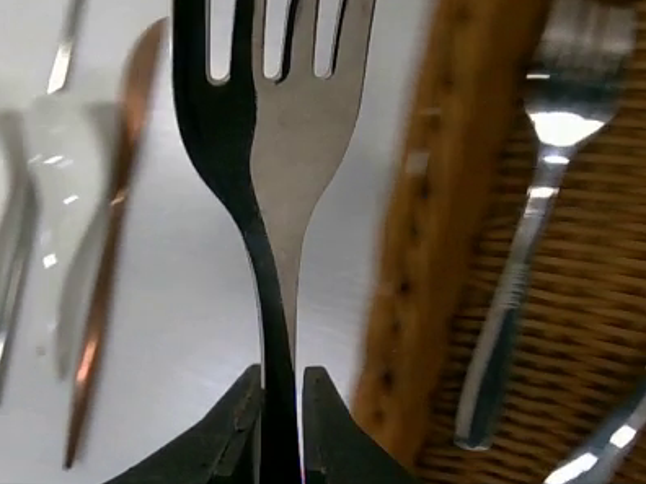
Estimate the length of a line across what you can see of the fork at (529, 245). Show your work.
Physical size ≈ 15.2 cm
Opposite edges: (473, 449), (596, 3)
Apparent size = √((596 - 473)² + (449 - 3)²) = 463 px
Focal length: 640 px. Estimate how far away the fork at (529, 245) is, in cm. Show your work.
Depth = focal length × physical size / apparent size = 640 × 15.2 / 463 = 21.0 cm
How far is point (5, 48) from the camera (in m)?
0.288
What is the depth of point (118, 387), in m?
0.296
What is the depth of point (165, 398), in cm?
28.8
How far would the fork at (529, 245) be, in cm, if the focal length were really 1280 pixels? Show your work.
Depth = focal length × physical size / apparent size = 1280 × 15.2 / 463 = 42.0 cm
